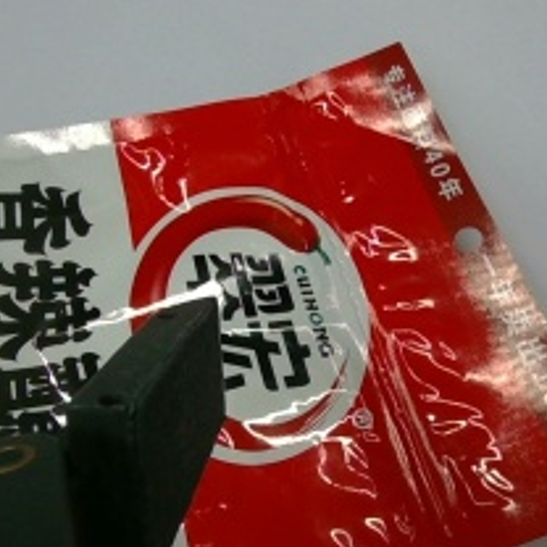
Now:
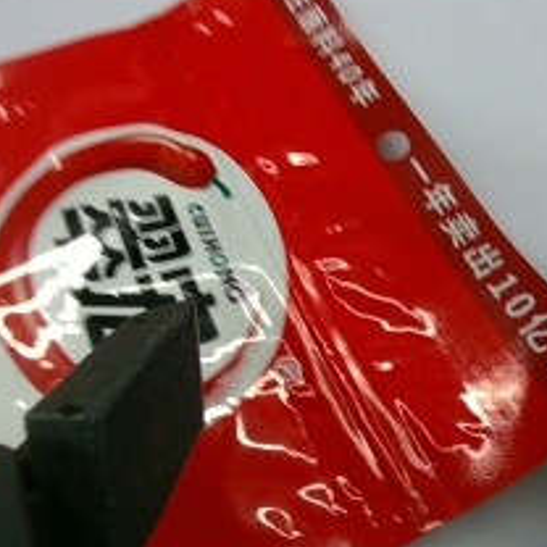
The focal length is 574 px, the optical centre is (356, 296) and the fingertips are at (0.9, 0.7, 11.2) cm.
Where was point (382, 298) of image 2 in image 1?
[446, 370]
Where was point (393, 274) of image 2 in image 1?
[456, 351]
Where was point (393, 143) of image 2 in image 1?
[469, 237]
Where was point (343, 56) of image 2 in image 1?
[435, 153]
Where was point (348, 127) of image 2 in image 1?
[433, 216]
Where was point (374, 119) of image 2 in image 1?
[456, 214]
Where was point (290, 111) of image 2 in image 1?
[385, 194]
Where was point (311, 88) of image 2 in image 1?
[405, 176]
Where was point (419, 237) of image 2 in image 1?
[482, 323]
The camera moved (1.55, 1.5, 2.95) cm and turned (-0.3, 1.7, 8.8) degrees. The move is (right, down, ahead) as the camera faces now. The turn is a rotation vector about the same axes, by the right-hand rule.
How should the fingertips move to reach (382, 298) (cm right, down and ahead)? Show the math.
Match in image 1: (446, 370)
Lens distortion: small
Without the rotation = (446, 370) rotated by (0.3, -1.7, -8.8) degrees = (439, 353)
Disparity in x = 439 − 382 = 57 px
Pixels from centre = 439 − 356 = 83 px
Depth = (focal length × move right − pixels from centre × move ahead) ÷ disparity = (574 × 1.55 − 83 × 2.95) ÷ 57 = (889.7 − 244.85) ÷ 57 = 644.85 ÷ 57 = 11.3 cm
Right of the camera = (x − centre x) × depth ÷ focal length = (382 − 356) × 11.3 ÷ 574 = 0.5 cm
Down from the camera = (y − centre y) × depth ÷ focal length = (298 − 296) × 11.3 ÷ 574 = 0.0 cm
Offset = (right, down, depth) − fingertips = (0.5, 0.0, 11.3) − (0.9, 0.7, 11.2) = (-0.4, -0.7, 0.1) cm
Is that point where the fingertips would close? yes
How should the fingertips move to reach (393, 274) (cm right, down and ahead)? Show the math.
Match in image 1: (456, 351)
Lens distortion: small
Without the rotation = (456, 351) rotated by (0.3, -1.7, -8.8) degrees = (446, 333)
Disparity in y = 333 − 274 = 59 px
Pixels from centre = 333 − 296 = 37 px
Depth = (focal length × move down − pixels from centre × move ahead) ÷ disparity = (574 × 1.5 − 37 × 2.95) ÷ 59 = (861 − 109.15) ÷ 59 = 751.85 ÷ 59 = 12.7 cm
Right of the camera = (x − centre x) × depth ÷ focal length = (393 − 356) × 12.7 ÷ 574 = 0.8 cm
Down from the camera = (y − centre y) × depth ÷ focal length = (274 − 296) × 12.7 ÷ 574 = -0.5 cm
Offset = (right, down, depth) − fingertips = (0.8, -0.5, 12.7) − (0.9, 0.7, 11.2) = (-0.1, -1.2, 1.5) cm
Is that point where the fingertips would close? no
